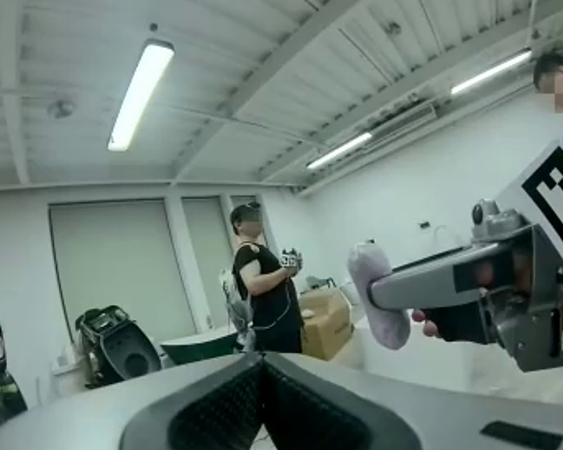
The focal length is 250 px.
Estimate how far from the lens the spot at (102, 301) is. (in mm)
Around 2405 mm.
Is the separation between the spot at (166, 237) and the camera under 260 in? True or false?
true
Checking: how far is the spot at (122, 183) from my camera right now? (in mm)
I'd say 2740 mm.
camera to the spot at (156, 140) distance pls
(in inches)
It's roughly 101.8 in from the lens.
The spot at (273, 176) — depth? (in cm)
Looks like 433.7 cm.
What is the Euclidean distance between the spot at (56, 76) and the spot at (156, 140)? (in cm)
The distance is about 135.9 cm.
